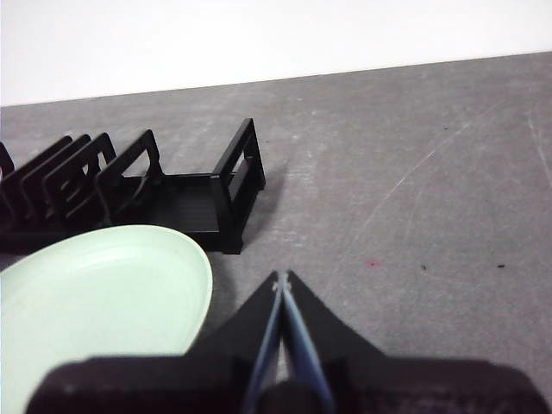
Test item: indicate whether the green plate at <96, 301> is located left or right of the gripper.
Left.
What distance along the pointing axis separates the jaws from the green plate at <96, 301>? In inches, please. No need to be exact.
6 in.
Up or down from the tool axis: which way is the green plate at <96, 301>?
Down.
